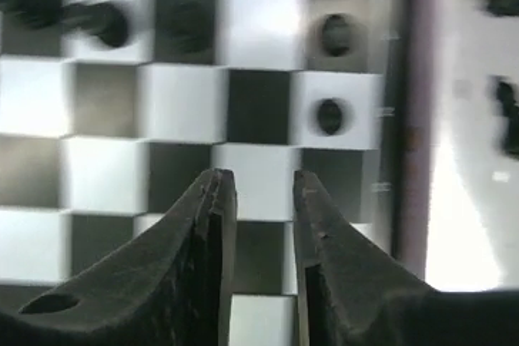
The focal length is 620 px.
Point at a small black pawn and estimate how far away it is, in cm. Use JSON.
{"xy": [97, 17], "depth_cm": 25.0}
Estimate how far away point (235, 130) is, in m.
0.258
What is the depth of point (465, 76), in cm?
27.2
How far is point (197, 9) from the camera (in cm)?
25.4
